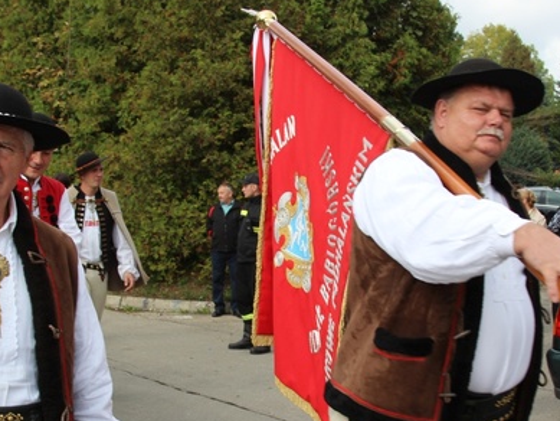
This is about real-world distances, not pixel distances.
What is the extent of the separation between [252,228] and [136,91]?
469 cm

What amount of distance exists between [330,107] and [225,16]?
11.3 metres

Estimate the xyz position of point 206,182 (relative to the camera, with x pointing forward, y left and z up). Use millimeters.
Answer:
(14978, 1132, 431)

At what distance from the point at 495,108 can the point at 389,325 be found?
794 millimetres

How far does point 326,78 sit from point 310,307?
0.95m

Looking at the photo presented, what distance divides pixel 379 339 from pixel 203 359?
7.42m

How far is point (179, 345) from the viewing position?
36.1ft

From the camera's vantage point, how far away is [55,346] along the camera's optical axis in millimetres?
2550

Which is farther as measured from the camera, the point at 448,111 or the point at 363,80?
the point at 363,80

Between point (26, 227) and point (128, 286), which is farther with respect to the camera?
point (128, 286)

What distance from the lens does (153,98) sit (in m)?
14.9

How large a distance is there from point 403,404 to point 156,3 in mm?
13214

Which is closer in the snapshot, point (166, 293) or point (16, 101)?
point (16, 101)

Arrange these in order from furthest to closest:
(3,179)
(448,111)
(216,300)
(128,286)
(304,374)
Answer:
(216,300) > (128,286) > (304,374) > (448,111) > (3,179)

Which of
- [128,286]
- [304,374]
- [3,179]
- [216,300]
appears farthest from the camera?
[216,300]

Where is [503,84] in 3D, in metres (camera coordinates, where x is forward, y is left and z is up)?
(3.09, -0.70, 0.39)

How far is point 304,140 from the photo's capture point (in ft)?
13.9

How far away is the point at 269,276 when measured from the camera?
450 centimetres

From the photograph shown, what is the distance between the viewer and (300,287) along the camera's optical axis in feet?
13.7

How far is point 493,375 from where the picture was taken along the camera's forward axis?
9.60 ft

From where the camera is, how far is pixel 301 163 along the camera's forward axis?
167 inches

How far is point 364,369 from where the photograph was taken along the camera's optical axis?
113 inches

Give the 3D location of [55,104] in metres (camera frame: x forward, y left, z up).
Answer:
(17.53, 4.05, 1.91)
